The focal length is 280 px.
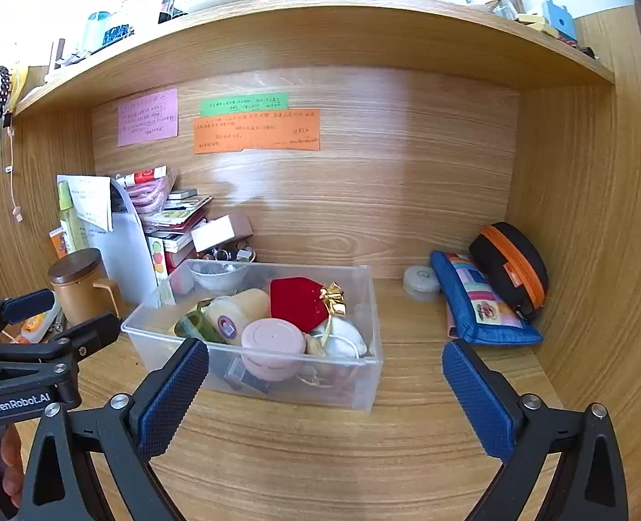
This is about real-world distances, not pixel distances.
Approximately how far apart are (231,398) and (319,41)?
1.253ft

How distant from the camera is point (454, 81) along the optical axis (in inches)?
12.61

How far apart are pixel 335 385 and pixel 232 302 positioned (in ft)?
0.46

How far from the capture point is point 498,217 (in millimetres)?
401

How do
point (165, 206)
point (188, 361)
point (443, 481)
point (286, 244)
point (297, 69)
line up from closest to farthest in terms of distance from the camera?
1. point (188, 361)
2. point (443, 481)
3. point (297, 69)
4. point (165, 206)
5. point (286, 244)

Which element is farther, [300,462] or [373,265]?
[373,265]

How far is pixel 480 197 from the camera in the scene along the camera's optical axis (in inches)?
15.50

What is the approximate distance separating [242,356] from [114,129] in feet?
1.64

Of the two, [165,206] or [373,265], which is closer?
[165,206]

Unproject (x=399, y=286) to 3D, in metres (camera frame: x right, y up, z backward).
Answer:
(0.132, -0.044, -0.456)

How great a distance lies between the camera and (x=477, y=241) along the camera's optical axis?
0.38m

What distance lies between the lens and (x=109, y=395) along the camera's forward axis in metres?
0.22

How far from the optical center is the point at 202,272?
1.245 feet

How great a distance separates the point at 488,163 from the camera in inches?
14.48

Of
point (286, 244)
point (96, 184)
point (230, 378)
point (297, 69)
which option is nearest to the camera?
point (230, 378)

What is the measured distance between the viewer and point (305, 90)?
35.5 cm

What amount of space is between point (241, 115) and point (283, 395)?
386mm

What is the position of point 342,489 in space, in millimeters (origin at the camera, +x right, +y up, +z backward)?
(17, -183, -169)

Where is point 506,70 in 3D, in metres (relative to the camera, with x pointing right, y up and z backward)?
(0.222, 0.229, -0.220)

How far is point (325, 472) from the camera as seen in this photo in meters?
0.18

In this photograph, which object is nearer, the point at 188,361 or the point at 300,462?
the point at 188,361

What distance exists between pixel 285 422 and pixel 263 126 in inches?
15.37

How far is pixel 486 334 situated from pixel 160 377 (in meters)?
0.32
